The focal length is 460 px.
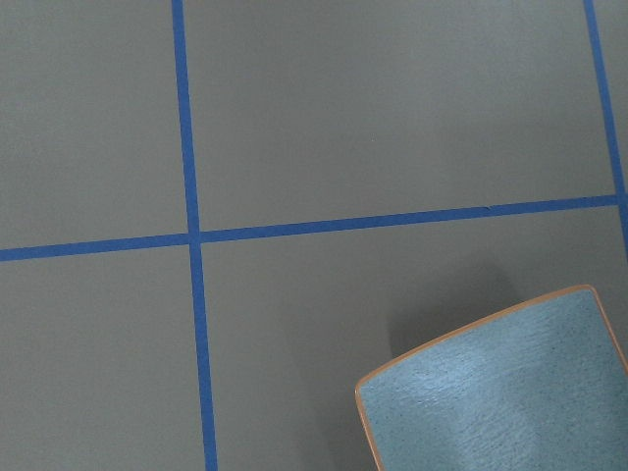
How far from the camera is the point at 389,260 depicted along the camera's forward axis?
16.12 inches

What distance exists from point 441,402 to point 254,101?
0.298m

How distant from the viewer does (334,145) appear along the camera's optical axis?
41.6cm

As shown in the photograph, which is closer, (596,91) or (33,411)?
(33,411)

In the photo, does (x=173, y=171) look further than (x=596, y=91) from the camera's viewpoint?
No

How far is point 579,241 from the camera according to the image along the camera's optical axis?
1.396 feet

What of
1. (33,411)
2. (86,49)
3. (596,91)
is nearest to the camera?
(33,411)

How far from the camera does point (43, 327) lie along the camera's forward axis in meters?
0.381

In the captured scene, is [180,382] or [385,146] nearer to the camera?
[180,382]

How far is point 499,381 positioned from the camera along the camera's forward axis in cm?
35.6

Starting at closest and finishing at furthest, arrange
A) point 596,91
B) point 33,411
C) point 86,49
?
1. point 33,411
2. point 86,49
3. point 596,91

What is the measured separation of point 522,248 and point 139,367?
355mm

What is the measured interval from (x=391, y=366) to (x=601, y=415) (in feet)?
0.578

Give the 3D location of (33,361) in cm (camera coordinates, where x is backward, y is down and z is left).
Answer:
(-37.8, 10.3, 23.3)

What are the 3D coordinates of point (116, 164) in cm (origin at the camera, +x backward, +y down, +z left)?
(-39.9, -6.4, 17.3)

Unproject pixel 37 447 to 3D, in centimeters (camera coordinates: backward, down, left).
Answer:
(-37.1, 17.3, 22.7)

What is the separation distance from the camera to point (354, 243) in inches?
16.09

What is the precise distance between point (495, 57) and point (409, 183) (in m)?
0.152

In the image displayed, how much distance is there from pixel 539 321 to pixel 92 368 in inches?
14.33

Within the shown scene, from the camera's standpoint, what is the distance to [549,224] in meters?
0.425

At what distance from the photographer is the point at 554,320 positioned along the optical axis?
35.4cm

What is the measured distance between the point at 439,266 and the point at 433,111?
0.145 metres

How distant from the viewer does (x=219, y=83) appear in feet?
1.358
